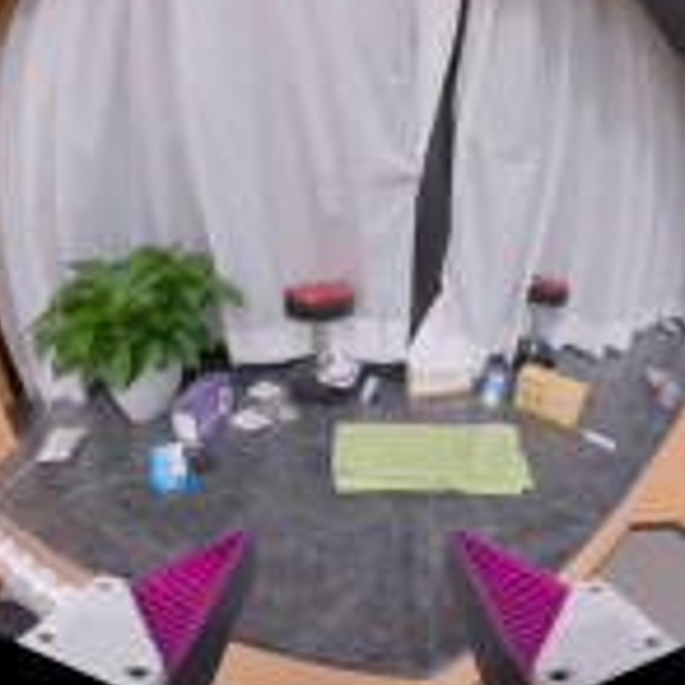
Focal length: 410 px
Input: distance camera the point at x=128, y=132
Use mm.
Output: 768 mm.
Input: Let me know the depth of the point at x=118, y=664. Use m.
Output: It's roughly 0.055 m from the lens.
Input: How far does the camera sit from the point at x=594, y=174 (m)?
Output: It's 0.957 m away.
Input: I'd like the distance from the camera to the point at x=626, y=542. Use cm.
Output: Roughly 143.9 cm.
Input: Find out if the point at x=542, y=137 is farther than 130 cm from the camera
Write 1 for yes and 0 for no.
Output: 0
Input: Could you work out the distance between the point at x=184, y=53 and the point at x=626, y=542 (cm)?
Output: The distance is about 242.5 cm.
